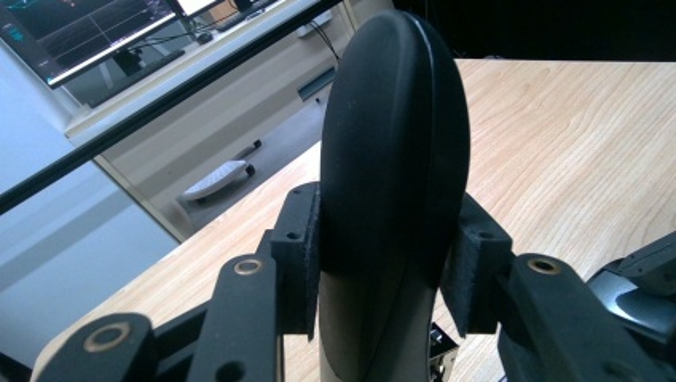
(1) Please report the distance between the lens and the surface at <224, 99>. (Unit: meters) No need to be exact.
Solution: about 1.43 meters
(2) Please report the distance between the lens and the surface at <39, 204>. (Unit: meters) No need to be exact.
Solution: about 1.16 meters
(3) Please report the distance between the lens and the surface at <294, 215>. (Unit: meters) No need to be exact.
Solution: about 0.09 meters
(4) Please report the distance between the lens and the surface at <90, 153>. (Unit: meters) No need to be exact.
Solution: about 0.95 meters
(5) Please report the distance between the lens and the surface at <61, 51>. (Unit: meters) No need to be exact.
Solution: about 1.40 meters
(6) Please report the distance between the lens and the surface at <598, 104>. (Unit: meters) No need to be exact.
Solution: about 0.38 meters
